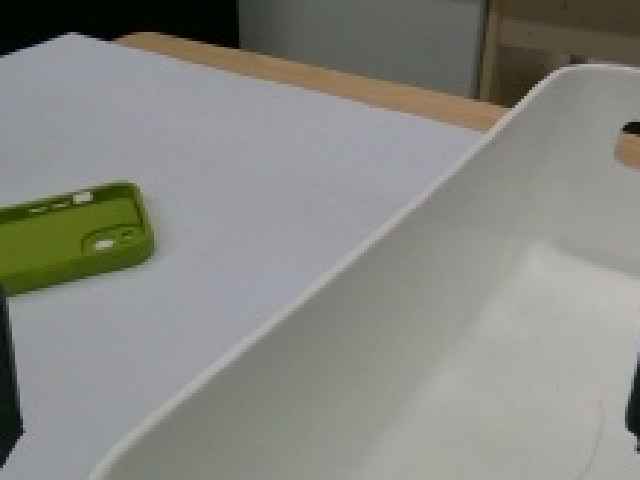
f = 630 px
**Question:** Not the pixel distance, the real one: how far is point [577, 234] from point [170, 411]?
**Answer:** The actual distance between point [577, 234] and point [170, 411] is close to 0.244m.

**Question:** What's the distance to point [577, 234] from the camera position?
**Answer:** Point [577, 234] sits 0.314m from the camera.

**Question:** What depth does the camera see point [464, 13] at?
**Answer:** The distance from the camera to point [464, 13] is 1.493m.

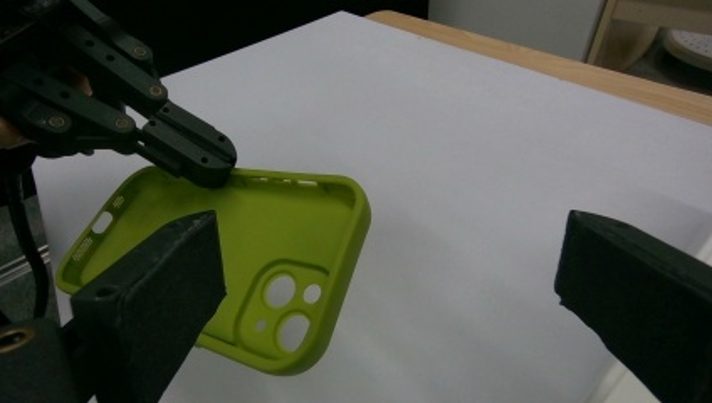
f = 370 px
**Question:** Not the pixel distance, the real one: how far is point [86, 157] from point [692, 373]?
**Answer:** The actual distance between point [86, 157] and point [692, 373] is close to 0.490m.

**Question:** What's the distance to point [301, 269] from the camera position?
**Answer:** Point [301, 269] sits 0.139m from the camera.

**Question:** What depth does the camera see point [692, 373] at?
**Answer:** The distance from the camera to point [692, 373] is 0.062m.

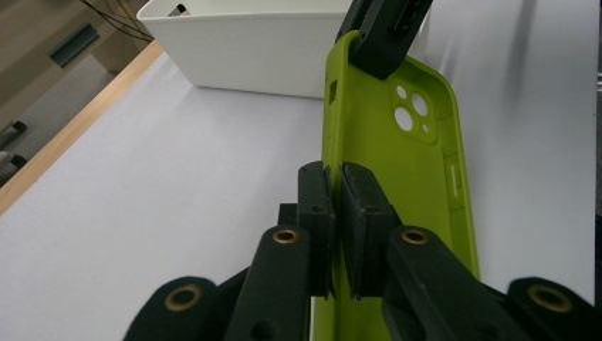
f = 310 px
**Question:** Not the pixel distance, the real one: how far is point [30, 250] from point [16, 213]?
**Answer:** The actual distance between point [30, 250] and point [16, 213] is close to 0.069m.

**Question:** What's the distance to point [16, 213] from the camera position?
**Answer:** Point [16, 213] sits 0.333m from the camera.

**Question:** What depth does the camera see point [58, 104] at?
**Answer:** The distance from the camera to point [58, 104] is 1.794m.

